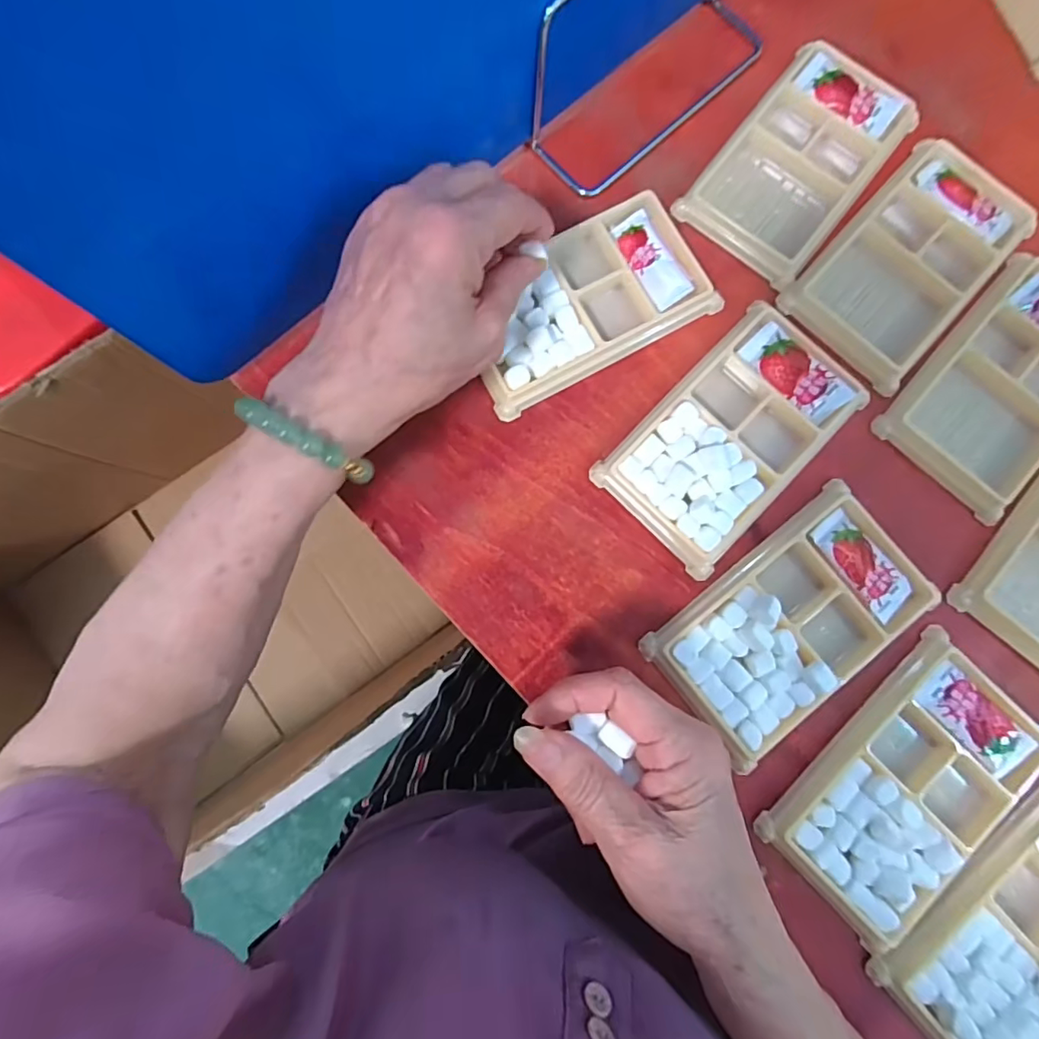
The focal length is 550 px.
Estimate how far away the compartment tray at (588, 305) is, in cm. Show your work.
Endpoints: (483, 382), (701, 266)
Physical size ≈ 13.4 cm
Size in the image = √((701 - 483)² + (382 - 266)²) = 247 px
Distance from the camera = focal length × physical size / size in the image = 550 × 13.4 / 247 = 29.8 cm
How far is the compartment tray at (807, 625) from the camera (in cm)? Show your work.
Endpoints: (690, 708), (888, 536)
Physical size ≈ 13.0 cm
Size in the image = √((888 - 690)² + (708 - 536)²) = 262 px
Distance from the camera = focal length × physical size / size in the image = 550 × 13.0 / 262 = 27.3 cm
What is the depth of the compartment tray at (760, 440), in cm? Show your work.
Endpoints: (819, 346), (646, 528)
Physical size ≈ 13.1 cm
Size in the image = √((819 - 646)² + (528 - 346)²) = 251 px
Distance from the camera = focal length × physical size / size in the image = 550 × 13.1 / 251 = 28.7 cm
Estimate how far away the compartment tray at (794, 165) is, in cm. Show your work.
Endpoints: (868, 70), (725, 249)
Physical size ≈ 12.9 cm
Size in the image = √((868 - 725)² + (249 - 70)²) = 229 px
Distance from the camera = focal length × physical size / size in the image = 550 × 12.9 / 229 = 31.0 cm
